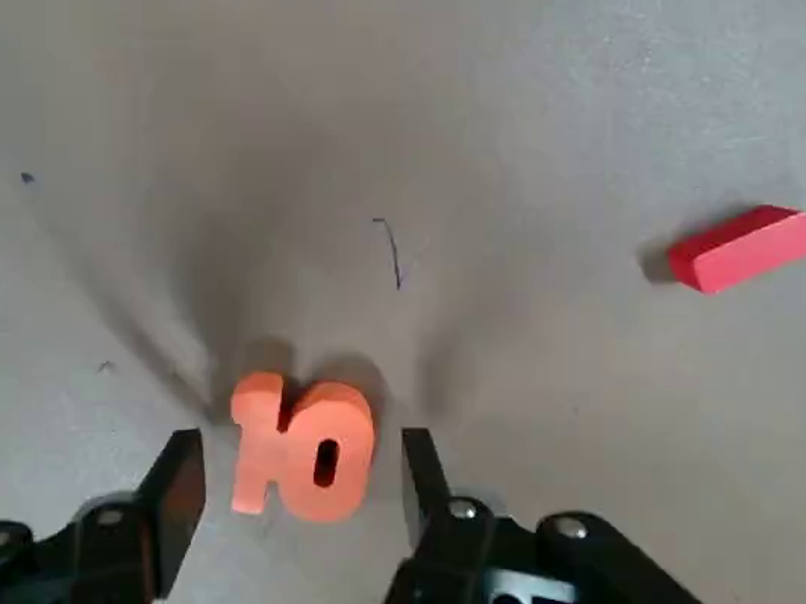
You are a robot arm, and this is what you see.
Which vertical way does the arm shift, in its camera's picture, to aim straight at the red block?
up
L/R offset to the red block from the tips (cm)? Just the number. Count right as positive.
11.9
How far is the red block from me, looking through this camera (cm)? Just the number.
15.0
